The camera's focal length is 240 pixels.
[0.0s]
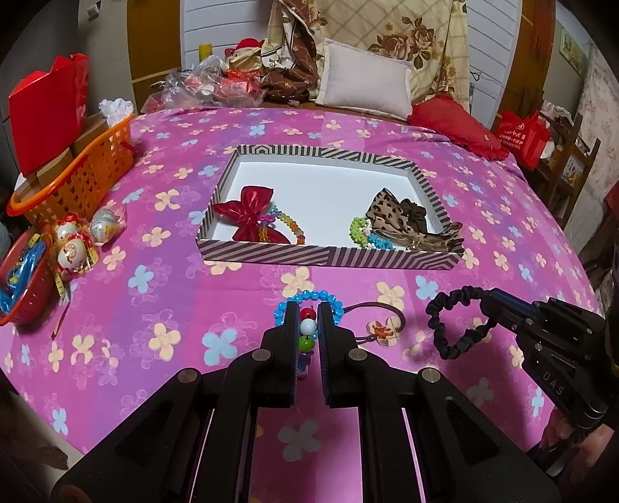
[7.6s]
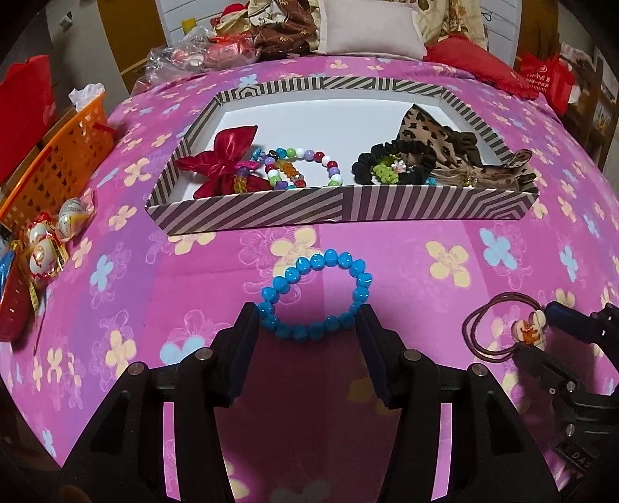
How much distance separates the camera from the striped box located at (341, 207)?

15.3 centimetres.

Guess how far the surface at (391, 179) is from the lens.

17.4 centimetres.

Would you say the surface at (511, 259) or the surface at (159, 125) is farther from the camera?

The surface at (159, 125).

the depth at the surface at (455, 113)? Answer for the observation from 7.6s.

23.4 centimetres.

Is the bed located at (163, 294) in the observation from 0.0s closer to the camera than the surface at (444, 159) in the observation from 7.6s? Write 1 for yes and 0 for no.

0

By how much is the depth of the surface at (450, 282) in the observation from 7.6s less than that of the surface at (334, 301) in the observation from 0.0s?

10.4 centimetres.

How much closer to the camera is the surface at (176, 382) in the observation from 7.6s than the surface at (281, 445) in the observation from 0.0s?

9.0 centimetres.

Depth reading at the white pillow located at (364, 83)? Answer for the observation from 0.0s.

76.0 centimetres.

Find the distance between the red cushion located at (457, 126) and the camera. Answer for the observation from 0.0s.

65.7 centimetres.

